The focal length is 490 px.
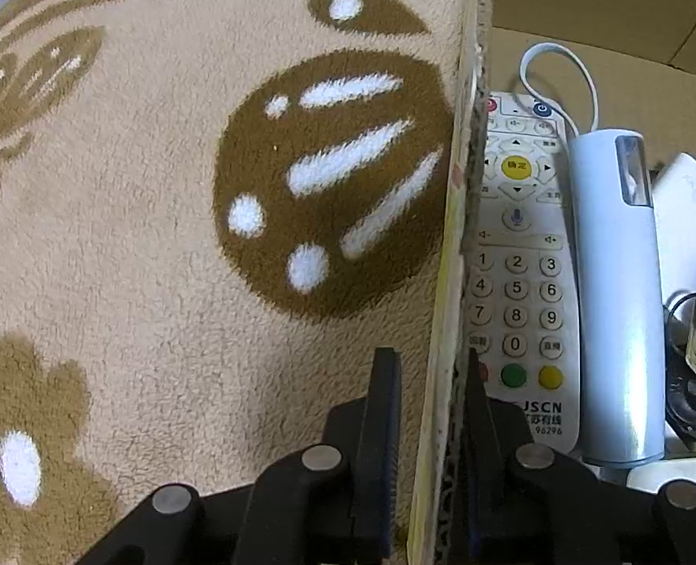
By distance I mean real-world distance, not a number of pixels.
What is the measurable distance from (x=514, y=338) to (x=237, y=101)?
0.160 meters

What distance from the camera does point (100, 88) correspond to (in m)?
0.227

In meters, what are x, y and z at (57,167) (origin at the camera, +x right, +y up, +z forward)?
(-0.153, 0.054, 0.216)

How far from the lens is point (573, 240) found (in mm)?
152

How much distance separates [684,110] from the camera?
7.40 inches

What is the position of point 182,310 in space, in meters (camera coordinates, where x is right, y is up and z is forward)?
(-0.067, -0.012, 0.189)

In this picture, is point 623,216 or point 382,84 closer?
point 623,216

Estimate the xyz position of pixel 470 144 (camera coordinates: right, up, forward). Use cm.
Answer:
(2.1, 2.4, 8.0)

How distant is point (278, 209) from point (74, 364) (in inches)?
4.48

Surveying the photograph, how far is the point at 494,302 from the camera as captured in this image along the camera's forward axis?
14.7 cm

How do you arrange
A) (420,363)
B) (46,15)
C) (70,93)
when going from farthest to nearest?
(46,15), (70,93), (420,363)

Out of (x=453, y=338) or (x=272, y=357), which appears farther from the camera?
(x=272, y=357)

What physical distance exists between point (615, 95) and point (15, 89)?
35.2cm

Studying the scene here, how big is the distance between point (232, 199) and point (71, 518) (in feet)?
0.524

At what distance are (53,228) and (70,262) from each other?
2.4 centimetres

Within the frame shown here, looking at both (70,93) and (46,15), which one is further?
(46,15)

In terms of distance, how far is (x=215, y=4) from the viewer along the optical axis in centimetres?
23.4

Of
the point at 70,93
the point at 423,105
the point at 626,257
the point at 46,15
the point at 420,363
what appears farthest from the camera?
the point at 46,15

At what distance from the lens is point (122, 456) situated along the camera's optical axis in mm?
176

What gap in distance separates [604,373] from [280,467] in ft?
0.334

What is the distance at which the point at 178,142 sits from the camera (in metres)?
0.209

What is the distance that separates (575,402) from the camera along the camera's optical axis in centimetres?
13.1

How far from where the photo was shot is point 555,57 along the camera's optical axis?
20.0 centimetres
